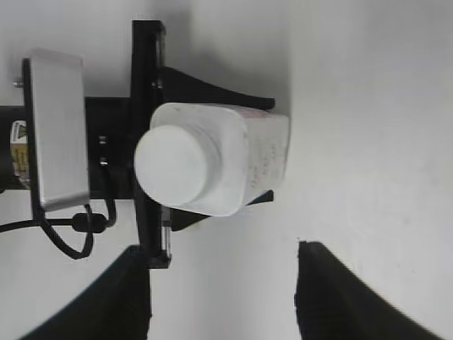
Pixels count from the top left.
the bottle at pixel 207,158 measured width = 0.06 m
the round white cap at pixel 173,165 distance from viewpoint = 0.19 m
